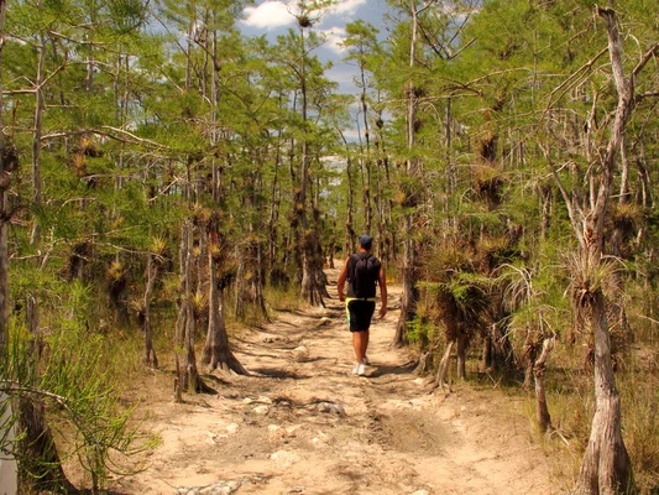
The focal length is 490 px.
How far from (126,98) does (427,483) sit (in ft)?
32.8

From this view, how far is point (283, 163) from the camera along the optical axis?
890 inches

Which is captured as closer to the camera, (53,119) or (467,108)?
(53,119)

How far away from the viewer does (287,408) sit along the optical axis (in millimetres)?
6162

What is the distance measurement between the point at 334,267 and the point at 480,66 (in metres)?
31.8

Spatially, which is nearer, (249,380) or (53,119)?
(53,119)

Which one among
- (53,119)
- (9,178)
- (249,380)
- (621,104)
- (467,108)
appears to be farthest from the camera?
(467,108)

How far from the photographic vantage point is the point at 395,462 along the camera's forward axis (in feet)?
15.1

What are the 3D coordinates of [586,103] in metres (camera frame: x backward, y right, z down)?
(-8.11, 4.25, -2.38)

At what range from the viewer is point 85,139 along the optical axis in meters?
7.93

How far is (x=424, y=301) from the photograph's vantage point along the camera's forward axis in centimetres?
796

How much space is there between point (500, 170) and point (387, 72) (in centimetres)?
281

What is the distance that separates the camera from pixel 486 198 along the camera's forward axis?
7.04 m

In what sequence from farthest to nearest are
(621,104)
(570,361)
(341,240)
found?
(341,240) > (570,361) > (621,104)

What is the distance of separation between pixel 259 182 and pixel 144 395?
14.1 meters

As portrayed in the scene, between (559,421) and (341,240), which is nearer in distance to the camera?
(559,421)

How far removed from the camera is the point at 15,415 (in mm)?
2320

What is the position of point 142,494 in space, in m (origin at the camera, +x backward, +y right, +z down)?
(-3.85, -1.46, 1.93)

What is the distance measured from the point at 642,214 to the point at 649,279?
1.95 meters

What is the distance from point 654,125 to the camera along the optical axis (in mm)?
12071

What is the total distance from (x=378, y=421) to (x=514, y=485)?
6.26 feet

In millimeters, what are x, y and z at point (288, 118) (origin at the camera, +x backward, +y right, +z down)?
(-16130, -1339, -4240)

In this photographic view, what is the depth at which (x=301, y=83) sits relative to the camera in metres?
16.6
